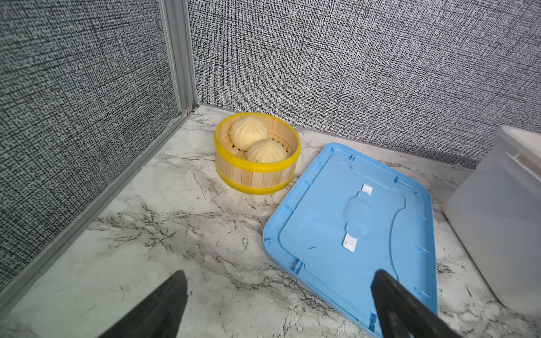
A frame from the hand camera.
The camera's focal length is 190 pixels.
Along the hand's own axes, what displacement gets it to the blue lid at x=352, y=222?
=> Right by 13.1 cm, then down by 13.1 cm, then forward by 19.6 cm
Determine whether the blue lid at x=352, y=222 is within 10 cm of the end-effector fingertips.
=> No
